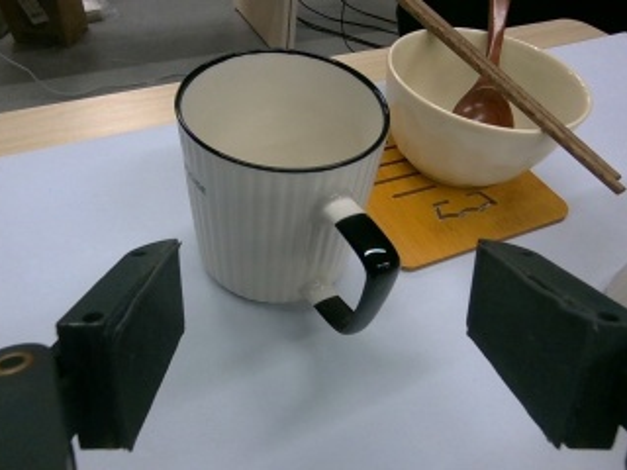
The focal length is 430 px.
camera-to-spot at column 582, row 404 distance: 7.0cm
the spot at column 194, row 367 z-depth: 19.4cm
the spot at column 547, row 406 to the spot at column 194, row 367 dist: 15.5cm
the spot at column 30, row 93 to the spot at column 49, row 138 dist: 140.1cm
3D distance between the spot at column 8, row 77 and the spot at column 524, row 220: 179.3cm
